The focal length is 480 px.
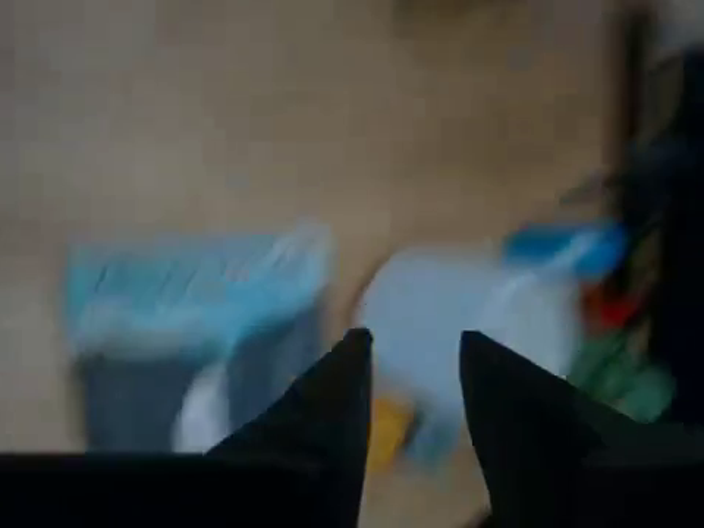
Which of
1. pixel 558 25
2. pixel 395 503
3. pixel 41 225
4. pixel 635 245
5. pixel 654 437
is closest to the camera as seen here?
pixel 654 437

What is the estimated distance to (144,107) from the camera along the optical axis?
27.7cm

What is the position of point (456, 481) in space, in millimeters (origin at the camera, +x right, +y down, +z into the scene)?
(113, 234, 501)

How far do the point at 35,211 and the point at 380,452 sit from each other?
291 mm

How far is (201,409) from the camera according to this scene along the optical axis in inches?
12.27

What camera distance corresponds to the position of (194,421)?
0.31 meters

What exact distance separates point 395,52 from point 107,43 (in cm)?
22.0

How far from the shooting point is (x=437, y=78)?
1.399 ft

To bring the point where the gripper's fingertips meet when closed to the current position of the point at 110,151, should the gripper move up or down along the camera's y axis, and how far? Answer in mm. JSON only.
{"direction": "up", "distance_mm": 82}

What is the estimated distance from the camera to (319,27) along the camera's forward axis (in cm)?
34.5

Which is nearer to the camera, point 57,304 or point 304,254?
point 57,304

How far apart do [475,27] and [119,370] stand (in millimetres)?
424

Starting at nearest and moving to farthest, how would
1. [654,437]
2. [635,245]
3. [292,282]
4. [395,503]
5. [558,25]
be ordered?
[654,437], [292,282], [395,503], [558,25], [635,245]

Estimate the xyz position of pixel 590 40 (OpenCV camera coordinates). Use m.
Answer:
(0.308, -0.289, 0.599)

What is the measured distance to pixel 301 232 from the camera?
0.35 metres

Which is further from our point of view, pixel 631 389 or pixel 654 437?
pixel 631 389

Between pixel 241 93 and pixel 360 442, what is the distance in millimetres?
284

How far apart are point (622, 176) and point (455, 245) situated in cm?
35.9

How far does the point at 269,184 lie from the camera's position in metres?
0.33

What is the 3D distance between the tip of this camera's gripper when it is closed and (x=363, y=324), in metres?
0.26

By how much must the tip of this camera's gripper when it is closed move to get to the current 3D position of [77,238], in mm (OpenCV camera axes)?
(-163, -34, 153)

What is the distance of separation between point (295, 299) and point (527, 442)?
0.29 metres

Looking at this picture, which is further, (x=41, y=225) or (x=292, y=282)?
(x=292, y=282)

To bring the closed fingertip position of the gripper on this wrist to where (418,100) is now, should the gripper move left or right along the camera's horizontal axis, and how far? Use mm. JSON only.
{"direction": "right", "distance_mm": 44}

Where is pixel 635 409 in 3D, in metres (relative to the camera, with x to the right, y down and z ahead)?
(0.290, 0.149, 0.468)

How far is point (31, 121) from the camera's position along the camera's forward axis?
0.24 metres

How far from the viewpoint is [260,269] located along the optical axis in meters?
0.33
